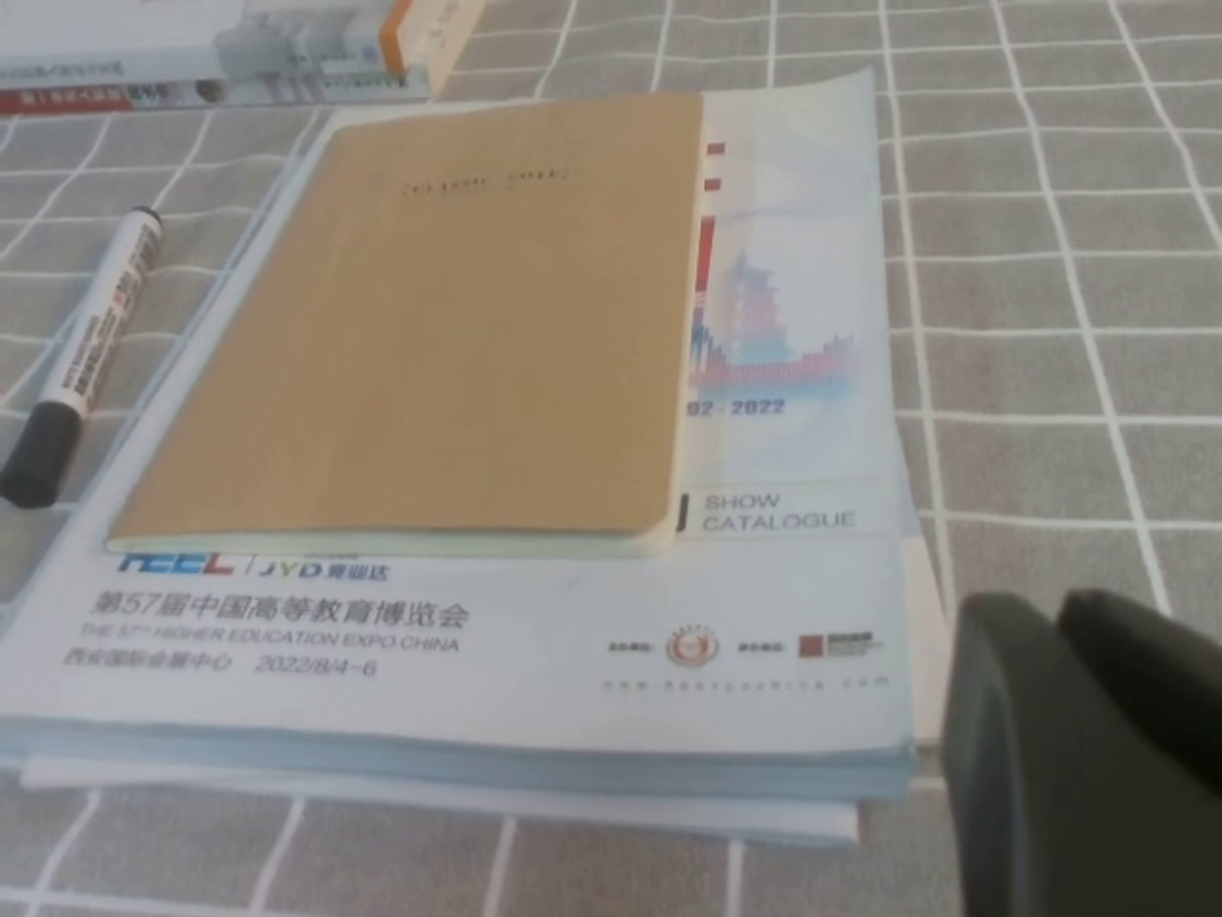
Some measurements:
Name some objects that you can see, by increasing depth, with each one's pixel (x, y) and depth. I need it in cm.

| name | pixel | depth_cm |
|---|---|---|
| white book | [766, 652] | 24.6 |
| brown notebook | [466, 333] | 33.2 |

